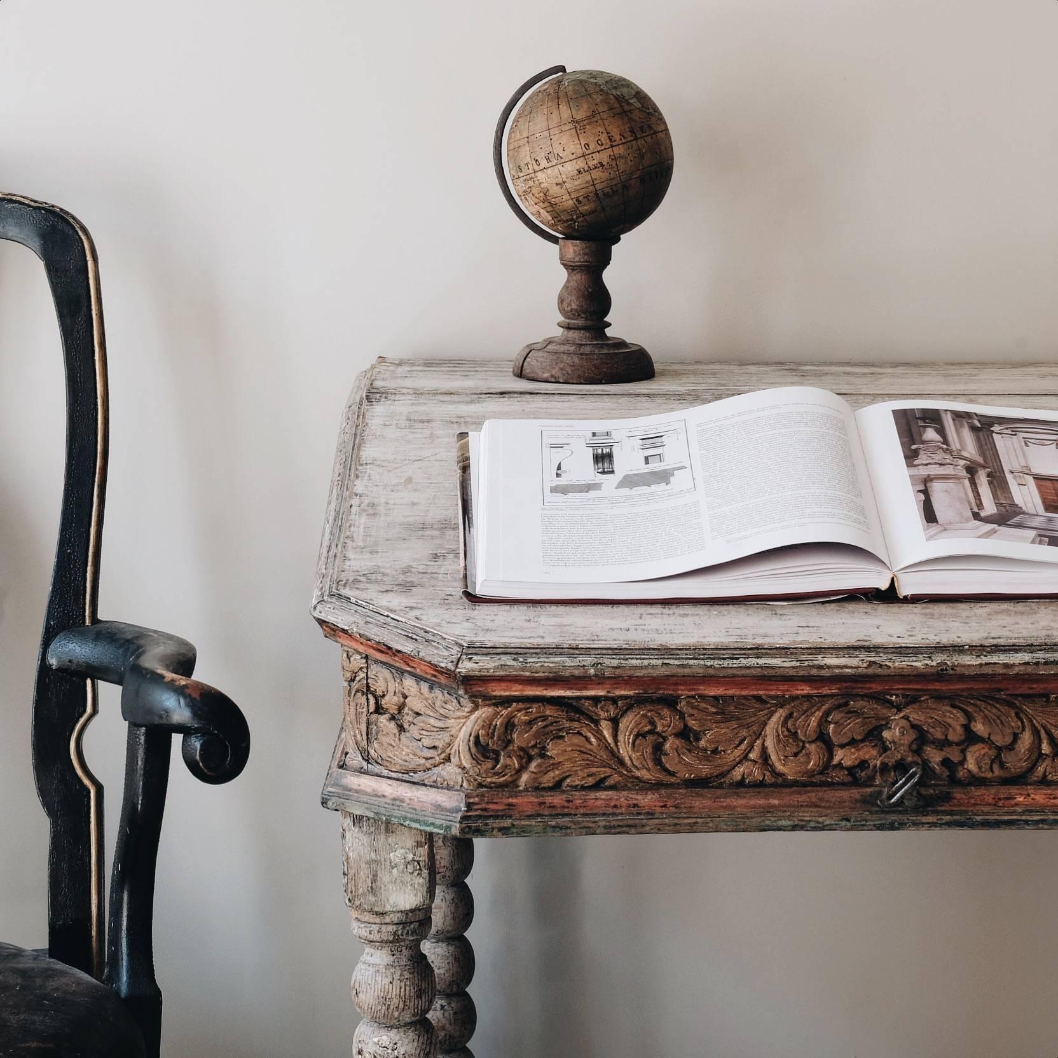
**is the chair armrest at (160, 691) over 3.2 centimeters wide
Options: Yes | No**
Yes

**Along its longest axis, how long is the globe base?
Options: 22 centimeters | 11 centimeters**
11 centimeters

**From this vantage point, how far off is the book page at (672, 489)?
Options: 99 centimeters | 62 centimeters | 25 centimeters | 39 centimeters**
99 centimeters

